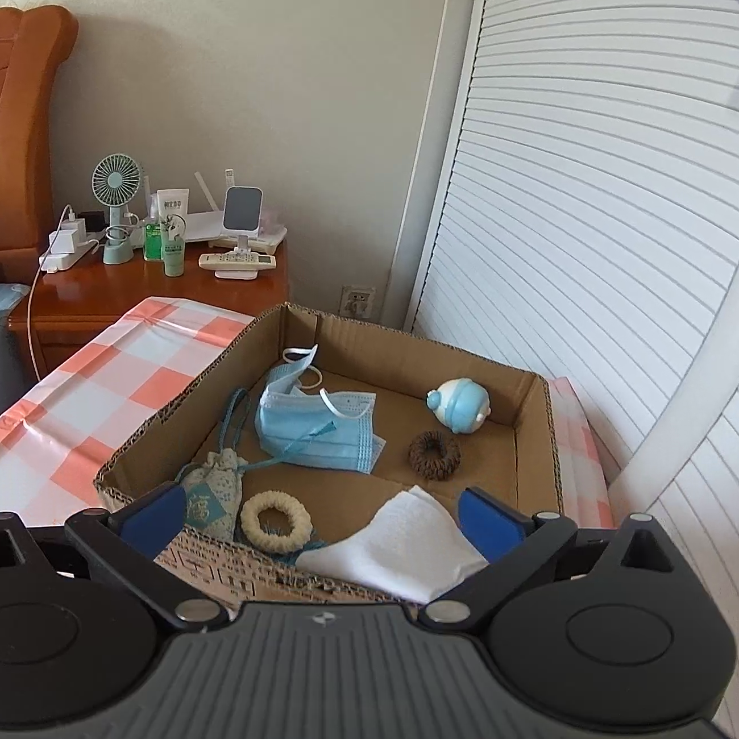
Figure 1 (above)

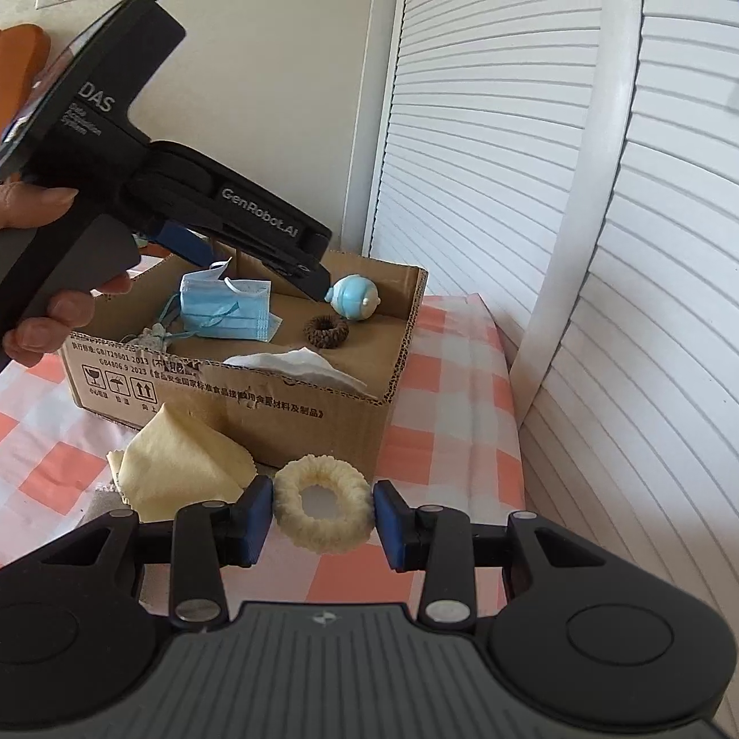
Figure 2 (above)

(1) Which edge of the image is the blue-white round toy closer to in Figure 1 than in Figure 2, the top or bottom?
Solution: Bottom.
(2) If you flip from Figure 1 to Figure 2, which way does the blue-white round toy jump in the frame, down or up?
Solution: Up.
